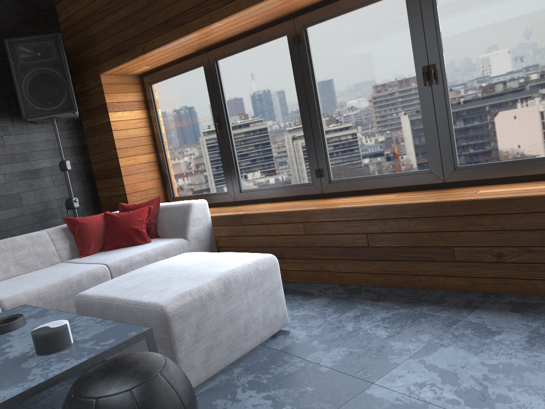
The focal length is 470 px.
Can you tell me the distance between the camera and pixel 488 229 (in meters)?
2.54

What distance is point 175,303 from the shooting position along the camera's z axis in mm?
2036

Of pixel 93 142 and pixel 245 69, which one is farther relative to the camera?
pixel 93 142

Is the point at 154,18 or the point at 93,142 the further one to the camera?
the point at 93,142

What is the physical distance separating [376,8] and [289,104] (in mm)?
969

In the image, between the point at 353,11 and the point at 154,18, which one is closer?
the point at 353,11

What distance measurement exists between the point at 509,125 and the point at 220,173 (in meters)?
2.49

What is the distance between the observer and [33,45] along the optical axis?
4.03 metres

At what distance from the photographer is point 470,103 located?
2918 mm

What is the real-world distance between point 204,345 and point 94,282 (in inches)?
49.3

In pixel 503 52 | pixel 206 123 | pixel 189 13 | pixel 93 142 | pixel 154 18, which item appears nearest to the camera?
pixel 503 52

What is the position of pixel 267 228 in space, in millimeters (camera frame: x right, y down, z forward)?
(-34, 185, 3538)

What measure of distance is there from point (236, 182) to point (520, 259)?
2.48 meters

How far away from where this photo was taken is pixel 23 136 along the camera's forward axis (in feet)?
14.4

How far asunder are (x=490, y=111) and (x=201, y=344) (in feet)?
7.06

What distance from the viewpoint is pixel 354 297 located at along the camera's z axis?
2.93 m

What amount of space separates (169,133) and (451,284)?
10.2 feet

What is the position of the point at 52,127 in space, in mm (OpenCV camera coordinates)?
(-2137, -744, 4594)

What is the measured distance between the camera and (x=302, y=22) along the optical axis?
11.5 feet

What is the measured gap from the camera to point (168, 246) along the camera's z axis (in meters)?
3.52

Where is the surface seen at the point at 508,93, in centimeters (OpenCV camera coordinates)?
(139, -64, 277)

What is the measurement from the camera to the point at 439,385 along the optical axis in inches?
71.2

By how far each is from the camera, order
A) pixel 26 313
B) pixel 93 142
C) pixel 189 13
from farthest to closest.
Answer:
pixel 93 142
pixel 189 13
pixel 26 313
